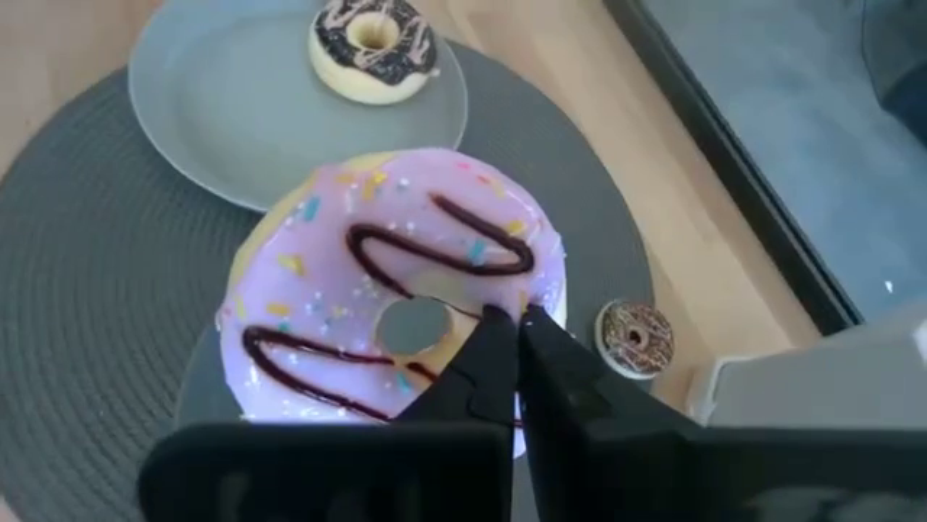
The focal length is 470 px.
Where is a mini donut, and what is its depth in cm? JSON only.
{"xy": [371, 35], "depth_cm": 30.8}
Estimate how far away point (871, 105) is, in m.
2.204
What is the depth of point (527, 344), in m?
0.085
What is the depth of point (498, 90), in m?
0.352
